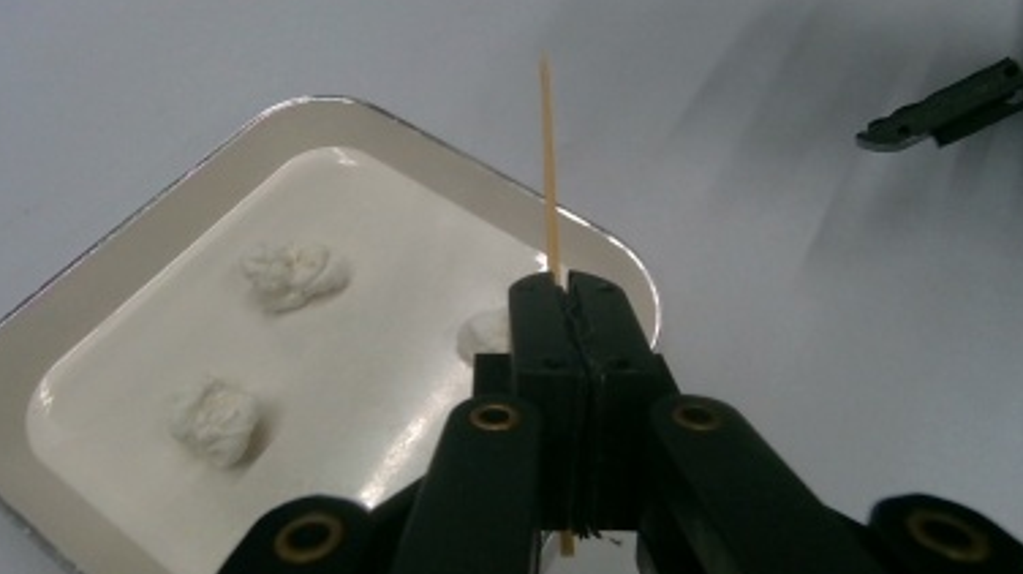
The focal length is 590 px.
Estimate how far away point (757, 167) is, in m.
0.228
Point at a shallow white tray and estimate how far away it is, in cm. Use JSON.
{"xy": [145, 322], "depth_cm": 17.6}
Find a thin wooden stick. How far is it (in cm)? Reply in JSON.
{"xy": [545, 74], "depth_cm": 24.3}
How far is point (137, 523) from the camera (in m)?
0.150
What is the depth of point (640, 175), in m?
0.222
